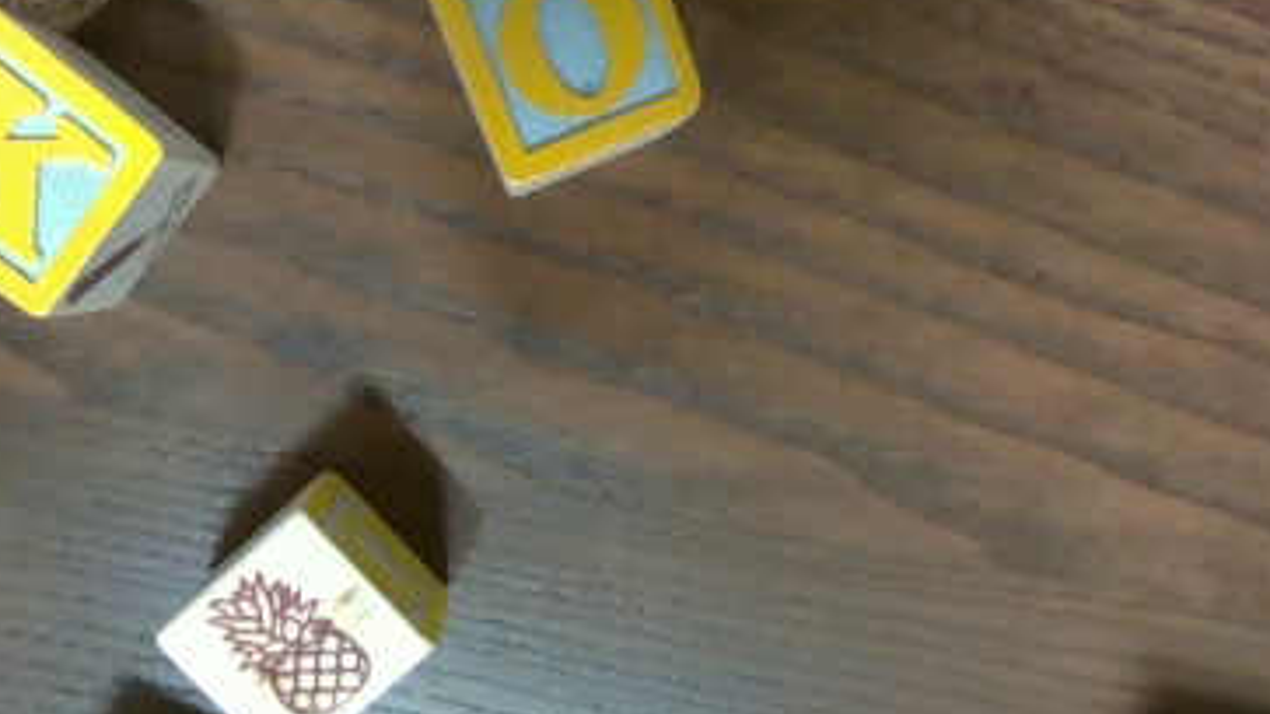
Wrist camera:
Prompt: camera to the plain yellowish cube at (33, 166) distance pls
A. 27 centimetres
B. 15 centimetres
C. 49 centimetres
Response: B

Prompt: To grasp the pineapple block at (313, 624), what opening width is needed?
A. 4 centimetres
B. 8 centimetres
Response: A

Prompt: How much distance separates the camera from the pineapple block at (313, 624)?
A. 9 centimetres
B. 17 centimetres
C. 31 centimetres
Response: B

